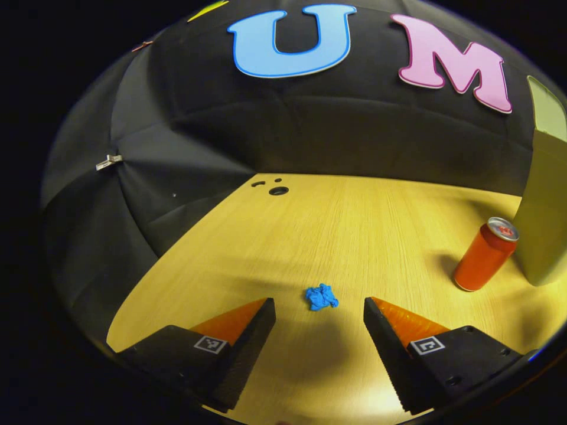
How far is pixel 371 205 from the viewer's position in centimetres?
38.3

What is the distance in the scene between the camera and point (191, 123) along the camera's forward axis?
1.567 feet

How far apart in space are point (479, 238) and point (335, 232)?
0.240 metres

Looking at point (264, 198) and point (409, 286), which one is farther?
point (264, 198)

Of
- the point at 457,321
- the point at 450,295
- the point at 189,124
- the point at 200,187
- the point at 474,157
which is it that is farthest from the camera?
the point at 200,187

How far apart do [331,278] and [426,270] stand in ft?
0.495

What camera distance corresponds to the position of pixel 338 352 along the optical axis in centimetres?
14.8

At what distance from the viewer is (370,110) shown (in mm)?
339

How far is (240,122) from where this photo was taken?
0.456 metres

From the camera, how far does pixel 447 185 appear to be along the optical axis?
390 mm

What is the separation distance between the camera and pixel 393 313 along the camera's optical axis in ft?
0.320

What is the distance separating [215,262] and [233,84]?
0.474m

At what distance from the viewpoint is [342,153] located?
1.477 ft

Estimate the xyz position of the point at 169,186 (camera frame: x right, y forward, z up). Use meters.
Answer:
(-0.398, 0.559, 0.102)

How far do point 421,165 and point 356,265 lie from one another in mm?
369

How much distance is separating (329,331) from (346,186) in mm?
399

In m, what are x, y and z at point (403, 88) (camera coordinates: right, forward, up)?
(0.240, 0.267, 0.322)

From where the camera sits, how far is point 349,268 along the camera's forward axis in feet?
0.828

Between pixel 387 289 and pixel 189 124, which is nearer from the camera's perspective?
pixel 387 289

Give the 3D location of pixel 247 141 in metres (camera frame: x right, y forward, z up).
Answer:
(-0.111, 0.500, 0.225)

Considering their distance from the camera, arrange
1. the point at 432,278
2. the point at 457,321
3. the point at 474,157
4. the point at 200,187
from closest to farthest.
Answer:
the point at 457,321 < the point at 432,278 < the point at 474,157 < the point at 200,187

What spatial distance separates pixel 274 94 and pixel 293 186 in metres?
0.285
